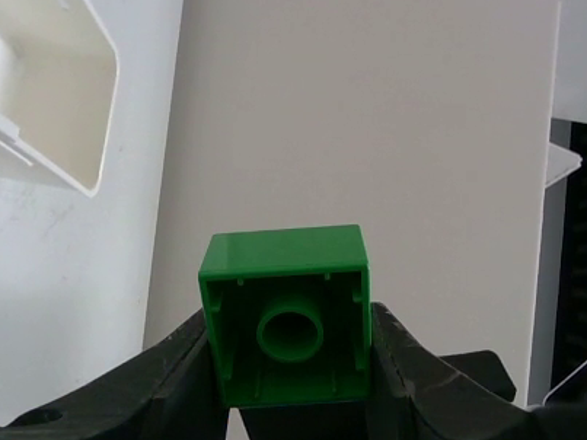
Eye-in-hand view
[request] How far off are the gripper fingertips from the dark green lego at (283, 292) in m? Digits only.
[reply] 0.031
